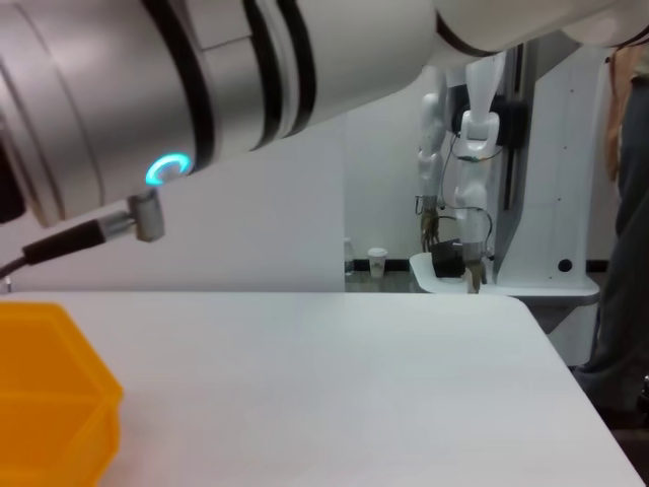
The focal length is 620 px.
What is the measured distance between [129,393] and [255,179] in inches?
10.94

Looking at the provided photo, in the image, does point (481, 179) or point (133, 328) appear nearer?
point (133, 328)

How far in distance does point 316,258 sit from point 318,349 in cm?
16.2

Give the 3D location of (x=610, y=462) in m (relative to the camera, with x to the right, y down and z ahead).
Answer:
(0.197, 0.145, 0.418)

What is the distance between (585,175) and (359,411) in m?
1.640

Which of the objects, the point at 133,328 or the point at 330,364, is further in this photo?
the point at 133,328

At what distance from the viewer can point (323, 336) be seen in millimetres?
600

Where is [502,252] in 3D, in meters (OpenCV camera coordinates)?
(0.586, 0.019, 1.958)

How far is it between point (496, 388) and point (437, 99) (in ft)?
5.672

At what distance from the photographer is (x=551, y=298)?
192.7cm

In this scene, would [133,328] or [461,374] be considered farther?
[133,328]

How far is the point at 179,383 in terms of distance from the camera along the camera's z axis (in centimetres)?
52.4

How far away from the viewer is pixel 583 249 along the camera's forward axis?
1948 mm

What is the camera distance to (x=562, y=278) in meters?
1.976

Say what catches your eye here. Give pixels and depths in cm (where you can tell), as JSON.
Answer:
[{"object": "blue ring light", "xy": [164, 170]}, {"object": "bin", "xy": [52, 396], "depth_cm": 39.3}]

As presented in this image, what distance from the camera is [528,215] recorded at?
6.296 feet

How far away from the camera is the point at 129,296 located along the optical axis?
70.2cm

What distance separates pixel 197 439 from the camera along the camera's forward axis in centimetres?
44.9
